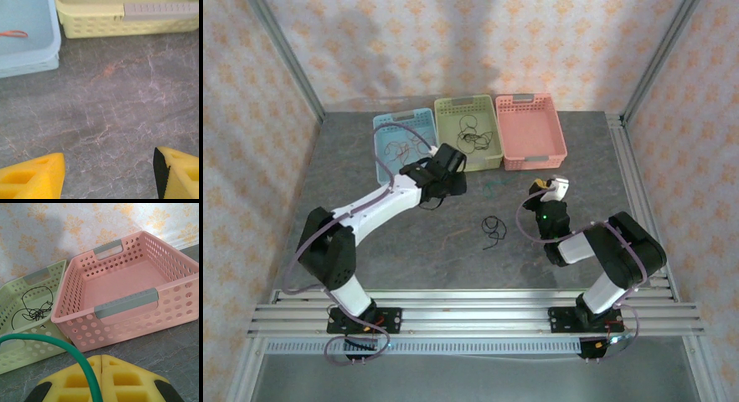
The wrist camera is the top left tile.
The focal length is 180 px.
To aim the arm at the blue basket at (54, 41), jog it 0.045 m left and 0.045 m up.
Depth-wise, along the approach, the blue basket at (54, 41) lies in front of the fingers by 0.078 m.
